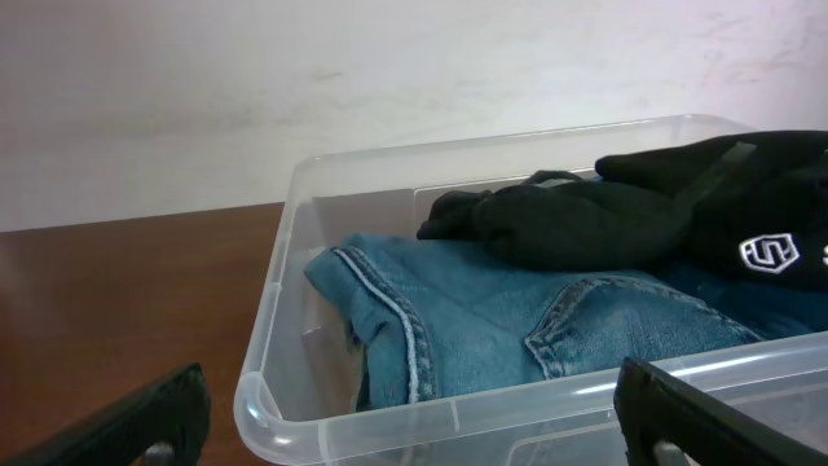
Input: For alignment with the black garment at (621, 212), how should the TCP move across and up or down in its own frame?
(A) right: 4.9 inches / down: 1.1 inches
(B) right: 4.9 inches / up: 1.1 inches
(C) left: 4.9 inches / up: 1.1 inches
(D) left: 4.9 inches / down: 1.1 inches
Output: (A) right: 4.9 inches / down: 1.1 inches
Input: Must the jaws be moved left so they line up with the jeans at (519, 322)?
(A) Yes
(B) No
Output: (B) No
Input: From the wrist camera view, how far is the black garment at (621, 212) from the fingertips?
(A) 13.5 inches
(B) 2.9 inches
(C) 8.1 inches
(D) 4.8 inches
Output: (C) 8.1 inches
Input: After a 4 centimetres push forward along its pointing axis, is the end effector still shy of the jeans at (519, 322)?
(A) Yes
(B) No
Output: (A) Yes
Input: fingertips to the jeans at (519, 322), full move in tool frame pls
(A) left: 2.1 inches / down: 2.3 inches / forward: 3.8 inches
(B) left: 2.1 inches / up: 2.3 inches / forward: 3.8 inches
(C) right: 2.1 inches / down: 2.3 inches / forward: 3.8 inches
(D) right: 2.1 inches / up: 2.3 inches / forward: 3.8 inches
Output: (C) right: 2.1 inches / down: 2.3 inches / forward: 3.8 inches
